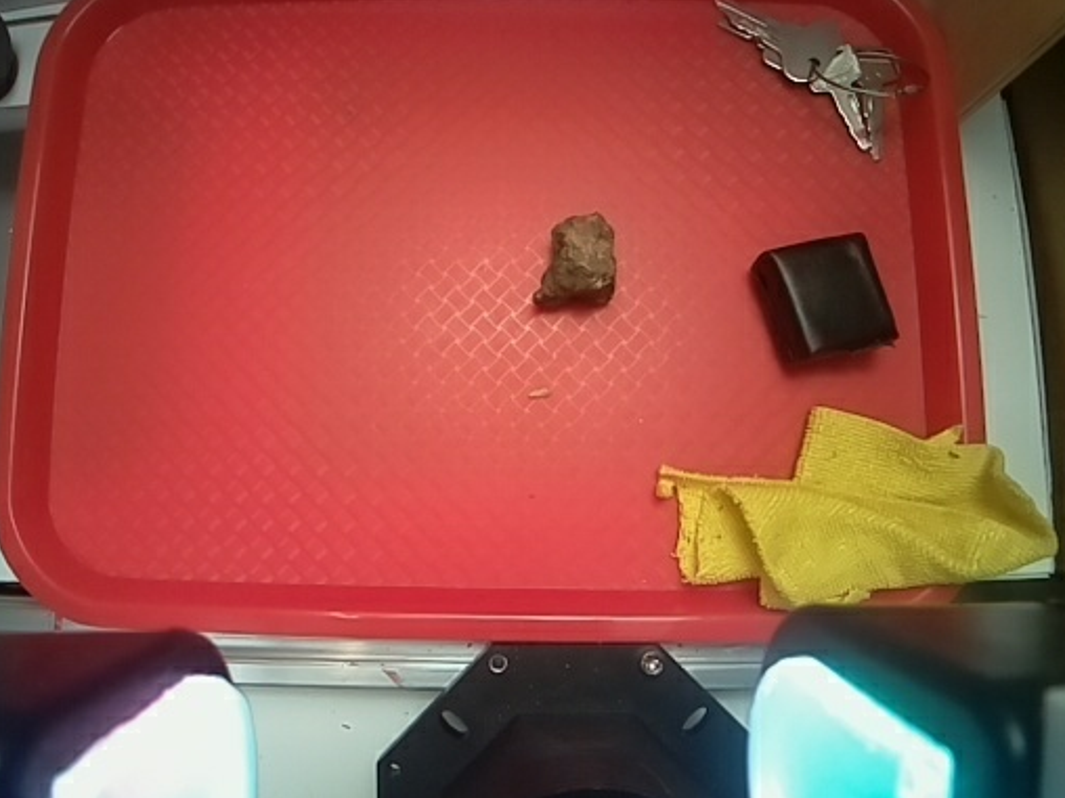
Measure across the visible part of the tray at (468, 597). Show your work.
True size ≈ 41.1 cm
Edges: (9, 292), (971, 292)
Size in pixels = 971 - 9 = 962 px
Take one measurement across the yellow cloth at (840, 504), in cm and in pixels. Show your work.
True size ≈ 14.0 cm
Edges: (678, 534), (1008, 474)
Size in pixels = √((1008 - 678)² + (534 - 474)²) = 335 px
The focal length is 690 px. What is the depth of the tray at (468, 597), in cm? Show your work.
Distance = focal length × true size / size in pixels = 690 × 41.1 / 962 = 29.5 cm
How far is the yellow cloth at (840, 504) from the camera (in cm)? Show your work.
Distance = focal length × true size / size in pixels = 690 × 14.0 / 335 = 28.8 cm
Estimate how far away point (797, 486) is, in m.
0.283
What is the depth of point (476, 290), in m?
0.303
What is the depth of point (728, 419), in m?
0.299
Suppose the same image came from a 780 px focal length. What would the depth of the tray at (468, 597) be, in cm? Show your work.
Distance = focal length × true size / size in pixels = 780 × 41.1 / 962 = 33.3 cm
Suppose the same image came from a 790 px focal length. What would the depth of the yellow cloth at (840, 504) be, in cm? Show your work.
Distance = focal length × true size / size in pixels = 790 × 14.0 / 335 = 33.0 cm
